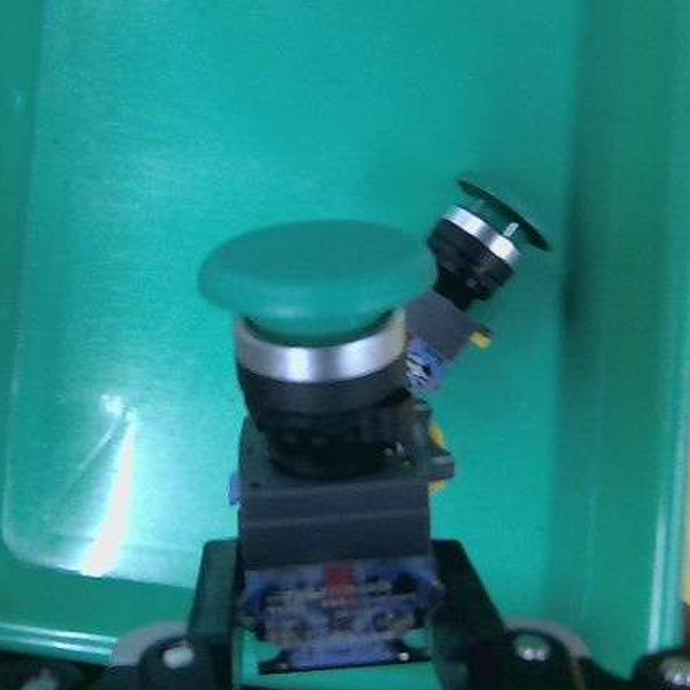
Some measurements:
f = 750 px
Input: Is the green-capped button at pixel 314,281 inside 2 in of the manipulator's finger tips?
Output: No
